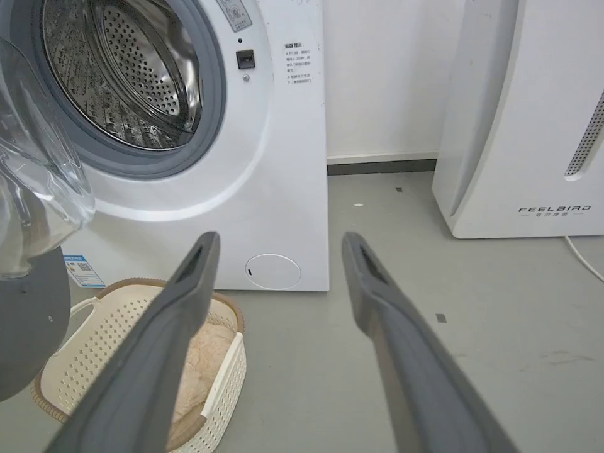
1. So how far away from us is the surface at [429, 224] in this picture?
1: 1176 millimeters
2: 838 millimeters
2
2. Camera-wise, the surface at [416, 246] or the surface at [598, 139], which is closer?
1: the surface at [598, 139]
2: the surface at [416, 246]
1
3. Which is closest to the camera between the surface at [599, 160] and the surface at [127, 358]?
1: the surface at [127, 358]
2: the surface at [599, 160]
1
